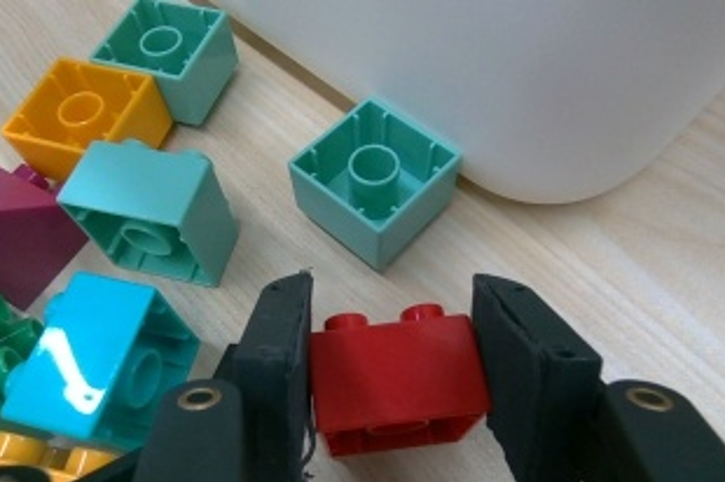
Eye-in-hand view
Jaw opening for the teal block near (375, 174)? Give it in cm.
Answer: To grasp the teal block near (375, 174), the gripper must open about 3.6 cm.
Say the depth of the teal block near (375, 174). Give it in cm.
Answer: From where the picture was taken, the teal block near (375, 174) is about 13.6 cm away.
